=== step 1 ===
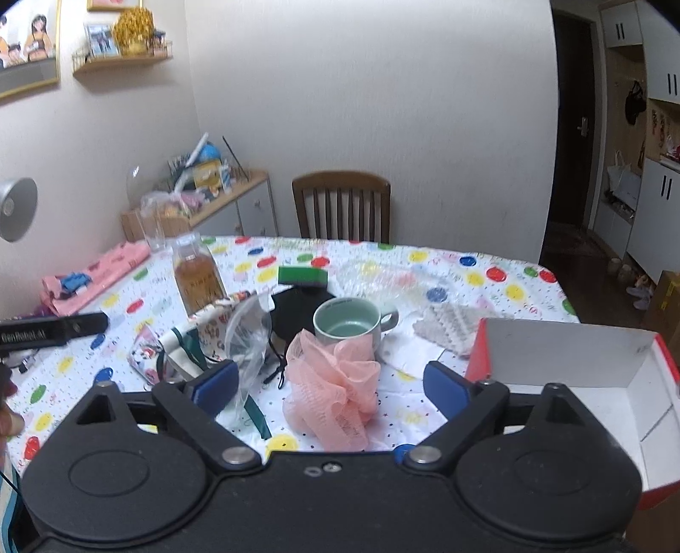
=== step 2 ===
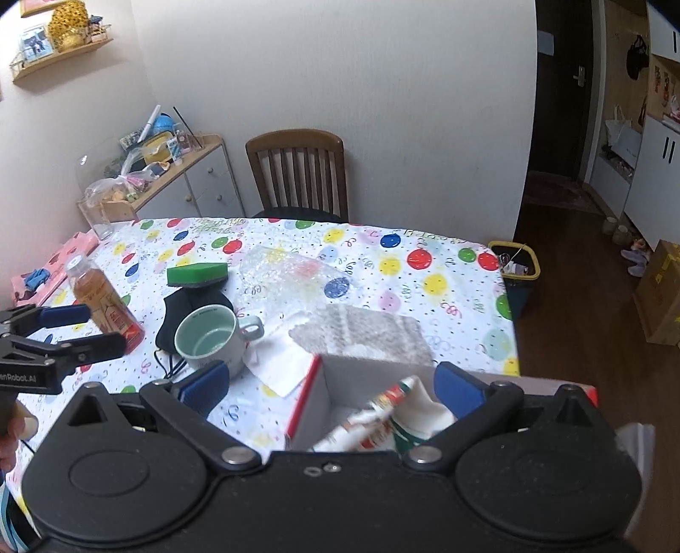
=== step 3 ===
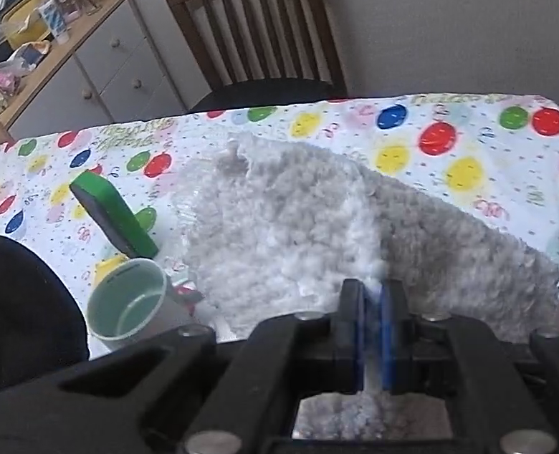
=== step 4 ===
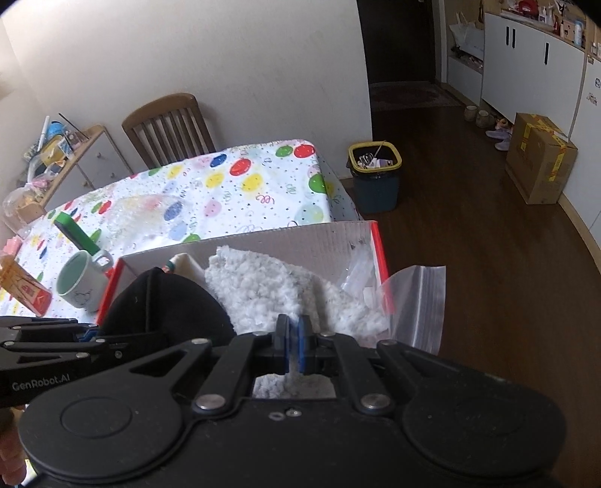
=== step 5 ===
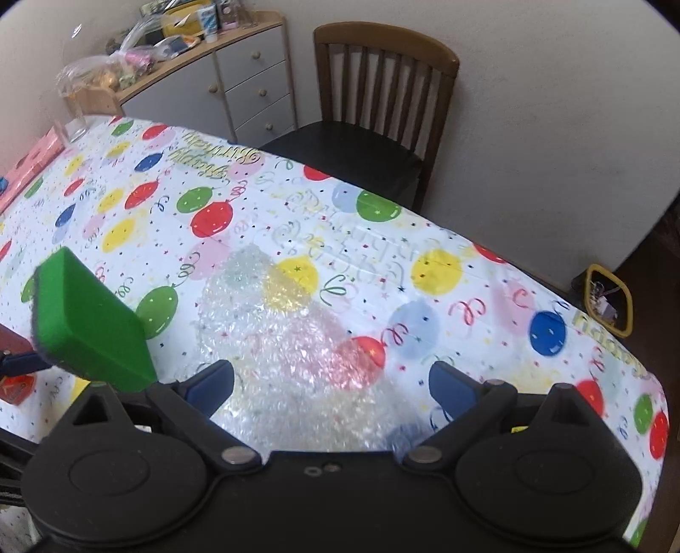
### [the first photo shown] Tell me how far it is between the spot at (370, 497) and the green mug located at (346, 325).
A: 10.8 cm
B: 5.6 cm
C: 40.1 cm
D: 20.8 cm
C

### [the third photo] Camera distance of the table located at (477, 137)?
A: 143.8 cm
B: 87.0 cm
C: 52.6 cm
C

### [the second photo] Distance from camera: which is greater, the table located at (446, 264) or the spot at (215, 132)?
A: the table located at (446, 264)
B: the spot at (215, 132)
B

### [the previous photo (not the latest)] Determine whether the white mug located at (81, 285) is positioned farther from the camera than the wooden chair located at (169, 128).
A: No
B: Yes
A

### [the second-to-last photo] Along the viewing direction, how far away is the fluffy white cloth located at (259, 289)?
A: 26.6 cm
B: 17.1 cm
B

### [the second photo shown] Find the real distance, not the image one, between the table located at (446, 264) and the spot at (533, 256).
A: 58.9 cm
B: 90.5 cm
B

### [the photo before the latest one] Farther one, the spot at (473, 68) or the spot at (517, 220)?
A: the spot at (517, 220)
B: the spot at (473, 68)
B

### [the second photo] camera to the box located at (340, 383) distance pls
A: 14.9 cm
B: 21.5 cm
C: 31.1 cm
C

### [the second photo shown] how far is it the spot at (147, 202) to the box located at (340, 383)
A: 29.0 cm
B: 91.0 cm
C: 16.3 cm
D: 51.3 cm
B

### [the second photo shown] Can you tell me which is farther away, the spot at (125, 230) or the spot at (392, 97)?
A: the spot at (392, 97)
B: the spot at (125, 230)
A

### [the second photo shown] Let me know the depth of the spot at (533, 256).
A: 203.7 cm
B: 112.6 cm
B

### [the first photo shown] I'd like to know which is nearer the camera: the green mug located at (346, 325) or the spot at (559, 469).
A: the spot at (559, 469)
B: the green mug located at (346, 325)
A

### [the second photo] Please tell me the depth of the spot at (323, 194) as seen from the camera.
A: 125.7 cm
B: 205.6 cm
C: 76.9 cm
A

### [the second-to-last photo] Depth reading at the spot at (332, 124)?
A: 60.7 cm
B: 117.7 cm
B

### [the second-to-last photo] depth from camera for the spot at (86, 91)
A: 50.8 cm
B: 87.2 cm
B

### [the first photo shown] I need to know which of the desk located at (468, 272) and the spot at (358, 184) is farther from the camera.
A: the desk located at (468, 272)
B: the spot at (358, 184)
B

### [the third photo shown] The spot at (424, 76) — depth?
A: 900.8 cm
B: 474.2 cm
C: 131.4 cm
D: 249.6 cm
C

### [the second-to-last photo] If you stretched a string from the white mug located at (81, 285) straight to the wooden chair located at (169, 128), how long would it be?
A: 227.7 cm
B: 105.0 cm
B

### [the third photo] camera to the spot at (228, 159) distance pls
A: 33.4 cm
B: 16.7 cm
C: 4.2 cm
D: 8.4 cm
B

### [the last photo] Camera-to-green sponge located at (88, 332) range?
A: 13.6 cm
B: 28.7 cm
A

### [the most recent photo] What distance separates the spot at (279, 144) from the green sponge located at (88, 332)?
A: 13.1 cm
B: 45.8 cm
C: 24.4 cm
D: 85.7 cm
D

